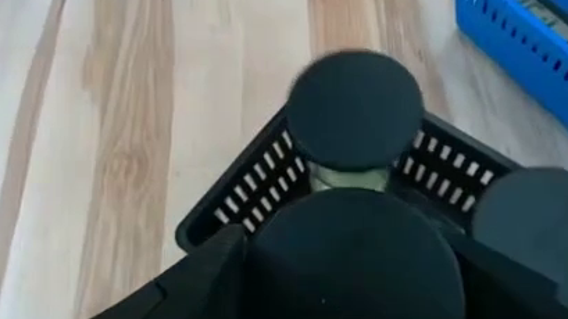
How far is the black disc at (354, 291) from my fingertips? Measure in cm. Answer: 2.6 cm
State the distance between the gripper fingertips and the black tray at (256, 180). Measure in cm. Answer: 10.7 cm
